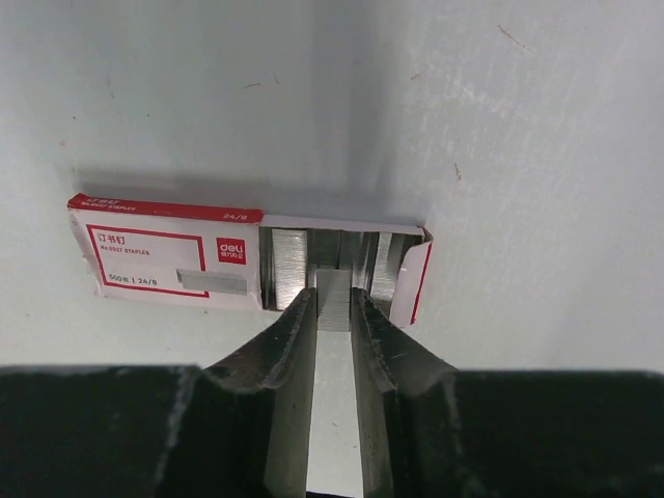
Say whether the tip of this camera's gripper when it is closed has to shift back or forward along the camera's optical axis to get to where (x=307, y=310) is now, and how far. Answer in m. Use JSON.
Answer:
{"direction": "back", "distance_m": 0.025}

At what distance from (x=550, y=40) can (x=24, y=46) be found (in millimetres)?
153

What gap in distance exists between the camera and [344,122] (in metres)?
0.13

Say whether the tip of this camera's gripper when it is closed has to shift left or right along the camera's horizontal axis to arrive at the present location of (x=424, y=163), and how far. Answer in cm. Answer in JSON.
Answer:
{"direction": "right", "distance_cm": 3.0}

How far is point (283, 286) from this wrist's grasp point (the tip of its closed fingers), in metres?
0.02

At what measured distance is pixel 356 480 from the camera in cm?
23.4

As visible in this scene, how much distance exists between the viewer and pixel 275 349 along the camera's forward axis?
0.09 metres

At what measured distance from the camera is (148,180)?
0.14m

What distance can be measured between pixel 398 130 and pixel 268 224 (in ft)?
0.17

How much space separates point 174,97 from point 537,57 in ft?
0.35

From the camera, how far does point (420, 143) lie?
12.7 centimetres

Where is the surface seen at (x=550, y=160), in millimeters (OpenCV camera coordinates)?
(67, -29, 127)

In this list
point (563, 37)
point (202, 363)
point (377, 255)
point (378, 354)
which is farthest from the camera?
point (202, 363)

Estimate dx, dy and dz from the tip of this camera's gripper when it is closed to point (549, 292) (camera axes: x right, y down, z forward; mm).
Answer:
(82, -2, 3)

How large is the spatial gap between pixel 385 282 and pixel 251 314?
60mm

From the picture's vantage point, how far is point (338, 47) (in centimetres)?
11.5

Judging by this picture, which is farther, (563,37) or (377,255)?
(377,255)

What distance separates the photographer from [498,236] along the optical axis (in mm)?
142

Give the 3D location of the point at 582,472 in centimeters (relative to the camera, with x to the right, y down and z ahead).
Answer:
(1.8, 1.6, 2.9)

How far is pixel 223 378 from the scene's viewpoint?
71mm

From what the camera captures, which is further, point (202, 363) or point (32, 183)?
point (202, 363)

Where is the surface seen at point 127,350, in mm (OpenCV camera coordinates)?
(-98, 46, 189)

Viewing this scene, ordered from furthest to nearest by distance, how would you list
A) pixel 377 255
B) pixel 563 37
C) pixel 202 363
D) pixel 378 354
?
1. pixel 202 363
2. pixel 377 255
3. pixel 563 37
4. pixel 378 354

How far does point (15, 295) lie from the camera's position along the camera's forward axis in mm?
176

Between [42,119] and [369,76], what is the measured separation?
0.357 ft

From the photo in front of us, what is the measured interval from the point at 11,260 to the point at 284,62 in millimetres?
141

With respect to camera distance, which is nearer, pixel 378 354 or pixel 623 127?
pixel 378 354
